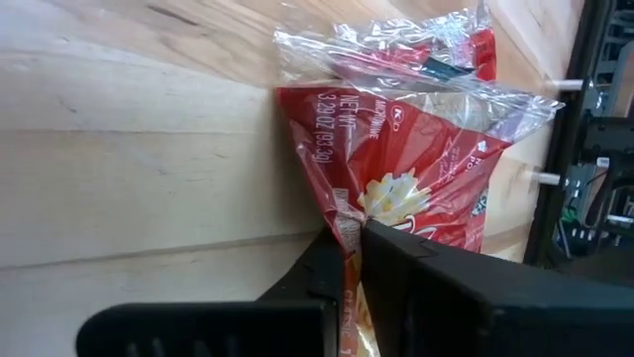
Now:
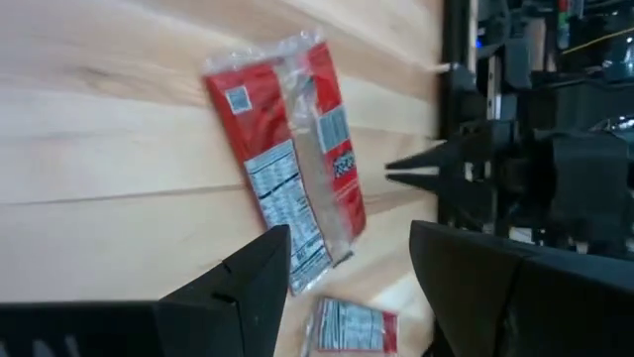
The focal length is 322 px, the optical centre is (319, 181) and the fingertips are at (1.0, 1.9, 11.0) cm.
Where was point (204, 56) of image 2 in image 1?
[338, 15]
